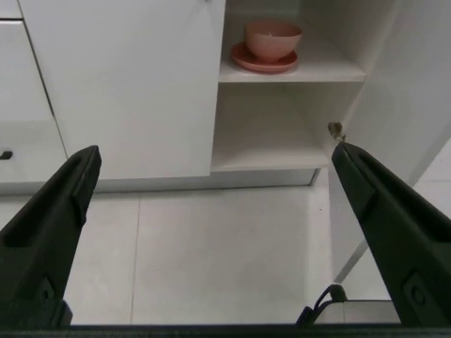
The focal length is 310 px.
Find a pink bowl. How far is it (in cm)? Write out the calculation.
Position in the image: (264, 43)
Edges: (246, 41), (298, 41)
Size in pixels = 298 - 246 = 52 px
Physical size: about 12.3 cm
Depth = focal length * physical size / size in pixels = 310 * 12.3 / 52 = 73.3 cm
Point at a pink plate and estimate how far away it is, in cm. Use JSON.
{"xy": [242, 56], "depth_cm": 76.9}
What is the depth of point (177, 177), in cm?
94.6
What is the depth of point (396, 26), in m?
0.66
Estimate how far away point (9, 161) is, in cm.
81.7
